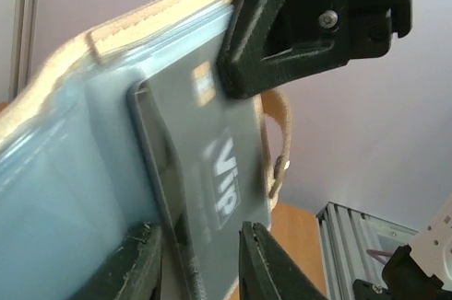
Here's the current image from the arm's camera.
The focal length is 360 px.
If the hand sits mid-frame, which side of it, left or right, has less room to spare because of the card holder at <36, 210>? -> left
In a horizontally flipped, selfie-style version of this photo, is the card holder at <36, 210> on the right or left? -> right
